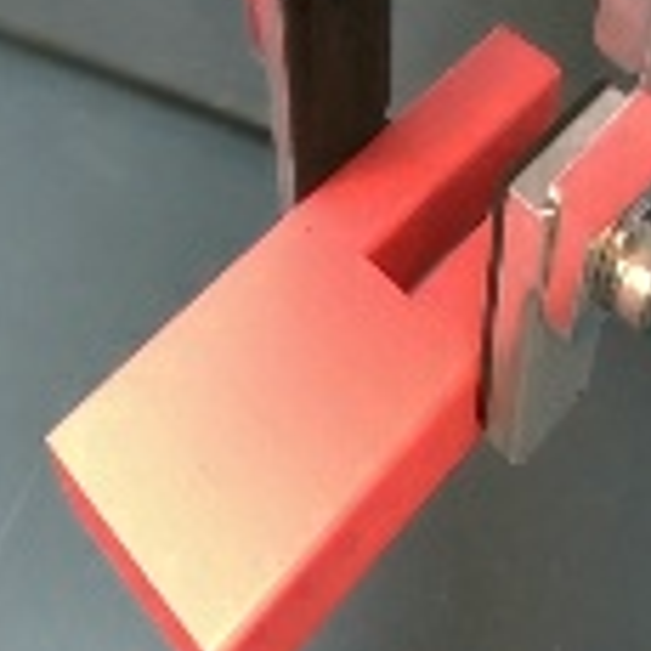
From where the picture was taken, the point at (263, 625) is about 11.3 cm away.
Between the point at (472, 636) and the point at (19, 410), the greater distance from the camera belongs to the point at (19, 410).
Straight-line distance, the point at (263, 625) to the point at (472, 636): 12.9 cm.
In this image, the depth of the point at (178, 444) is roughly 12.5 cm.
